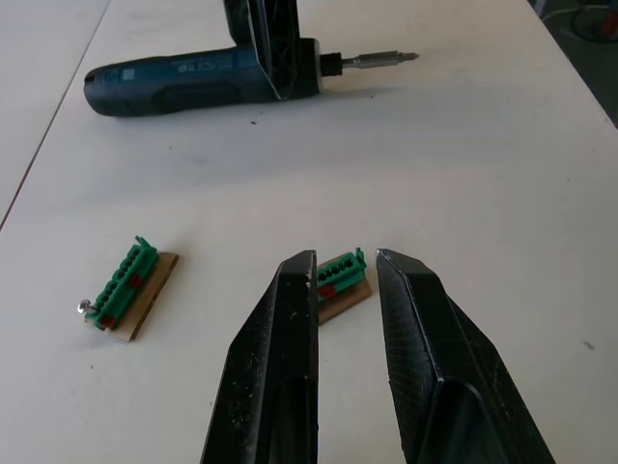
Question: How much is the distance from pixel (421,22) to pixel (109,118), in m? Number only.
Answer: 0.267

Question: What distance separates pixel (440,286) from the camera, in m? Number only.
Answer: 0.074

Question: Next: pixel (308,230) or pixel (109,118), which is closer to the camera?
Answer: pixel (308,230)

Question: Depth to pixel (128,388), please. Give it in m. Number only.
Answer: 0.180

